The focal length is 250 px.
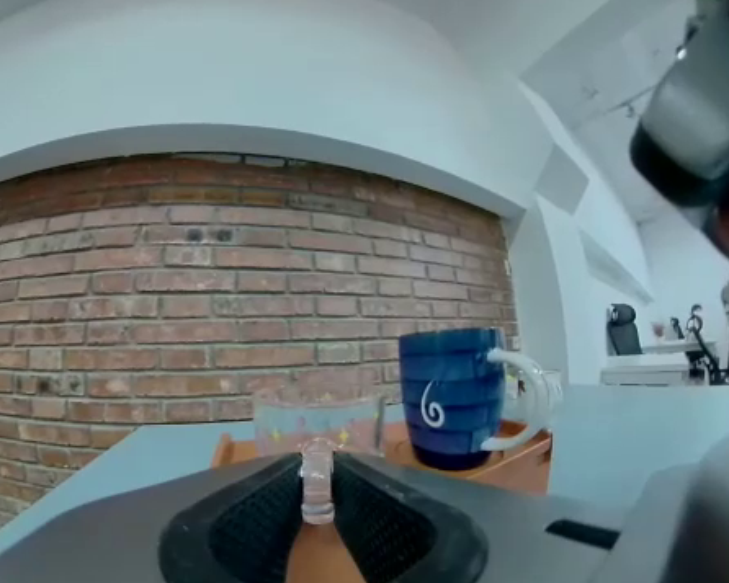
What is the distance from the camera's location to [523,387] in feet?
1.304

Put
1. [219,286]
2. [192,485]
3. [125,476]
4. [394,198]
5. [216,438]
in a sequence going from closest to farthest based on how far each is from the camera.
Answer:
[192,485], [125,476], [216,438], [219,286], [394,198]

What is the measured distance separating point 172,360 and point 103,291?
0.765 feet

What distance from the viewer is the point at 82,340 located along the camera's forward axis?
31.4 centimetres

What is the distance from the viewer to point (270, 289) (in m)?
0.543

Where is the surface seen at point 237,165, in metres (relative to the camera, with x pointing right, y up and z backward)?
(-0.320, 0.351, -0.586)

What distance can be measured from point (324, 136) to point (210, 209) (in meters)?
0.329

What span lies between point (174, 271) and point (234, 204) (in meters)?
0.224

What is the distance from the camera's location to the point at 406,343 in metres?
0.164

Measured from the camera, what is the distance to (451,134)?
81.5cm

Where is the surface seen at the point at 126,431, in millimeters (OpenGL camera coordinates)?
(-490, -281, -311)

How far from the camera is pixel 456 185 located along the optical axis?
798mm

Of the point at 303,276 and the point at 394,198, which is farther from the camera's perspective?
the point at 394,198

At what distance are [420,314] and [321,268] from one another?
1.034 ft

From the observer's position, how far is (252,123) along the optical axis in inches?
19.33

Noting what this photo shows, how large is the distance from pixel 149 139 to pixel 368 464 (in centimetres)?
73.7

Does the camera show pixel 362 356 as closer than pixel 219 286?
No

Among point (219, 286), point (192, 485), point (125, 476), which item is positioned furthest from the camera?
point (219, 286)

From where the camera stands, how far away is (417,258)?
770 mm

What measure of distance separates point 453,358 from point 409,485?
0.084 m

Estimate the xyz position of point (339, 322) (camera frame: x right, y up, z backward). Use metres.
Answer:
(-0.061, -0.075, -0.600)

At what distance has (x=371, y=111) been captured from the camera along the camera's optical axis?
26.31 inches

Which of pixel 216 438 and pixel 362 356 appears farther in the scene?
pixel 362 356
